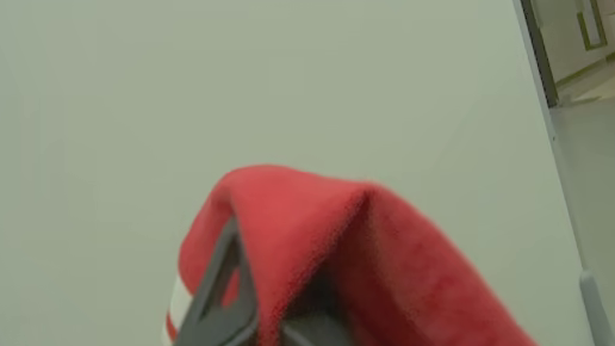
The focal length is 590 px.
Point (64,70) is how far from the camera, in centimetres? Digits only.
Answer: 54.7
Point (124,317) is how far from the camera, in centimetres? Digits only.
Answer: 55.7
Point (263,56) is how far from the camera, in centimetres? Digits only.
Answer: 69.9
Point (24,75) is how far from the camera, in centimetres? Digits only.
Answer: 52.2
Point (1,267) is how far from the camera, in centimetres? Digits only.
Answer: 49.1
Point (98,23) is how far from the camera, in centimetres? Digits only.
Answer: 57.3
